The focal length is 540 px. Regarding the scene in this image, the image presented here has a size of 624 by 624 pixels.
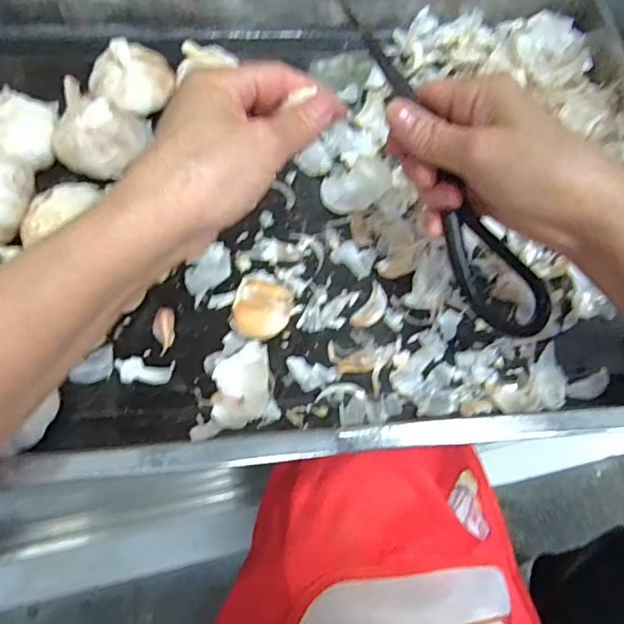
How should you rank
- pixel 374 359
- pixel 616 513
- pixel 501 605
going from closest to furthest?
pixel 374 359, pixel 501 605, pixel 616 513

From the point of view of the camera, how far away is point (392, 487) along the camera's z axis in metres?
0.41

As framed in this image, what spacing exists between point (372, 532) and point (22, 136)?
370 millimetres

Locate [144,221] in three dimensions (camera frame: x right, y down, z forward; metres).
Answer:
(-0.067, -0.037, 0.223)

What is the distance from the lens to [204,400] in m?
0.33

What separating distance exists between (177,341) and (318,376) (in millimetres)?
92

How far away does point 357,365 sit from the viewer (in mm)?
334

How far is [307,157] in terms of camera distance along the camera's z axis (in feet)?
1.32

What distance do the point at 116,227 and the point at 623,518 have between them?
1.13 m

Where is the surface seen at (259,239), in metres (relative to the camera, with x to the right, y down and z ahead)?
(-0.035, -0.051, 0.375)

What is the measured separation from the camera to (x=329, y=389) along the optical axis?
32.8 cm

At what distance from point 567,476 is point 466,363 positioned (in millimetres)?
901

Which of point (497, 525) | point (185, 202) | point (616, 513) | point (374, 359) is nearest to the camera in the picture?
point (185, 202)

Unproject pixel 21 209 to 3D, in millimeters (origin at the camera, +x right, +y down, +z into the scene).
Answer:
(-180, -65, 352)

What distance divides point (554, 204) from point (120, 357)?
0.857 ft

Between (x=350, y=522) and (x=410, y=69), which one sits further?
(x=410, y=69)

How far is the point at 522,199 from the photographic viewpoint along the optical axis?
24.3 centimetres

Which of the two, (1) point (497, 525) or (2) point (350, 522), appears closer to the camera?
(2) point (350, 522)

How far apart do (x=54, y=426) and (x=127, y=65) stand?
0.828 ft

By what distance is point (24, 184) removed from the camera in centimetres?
35.1

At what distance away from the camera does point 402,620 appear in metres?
0.38

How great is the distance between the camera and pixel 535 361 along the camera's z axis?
325 millimetres
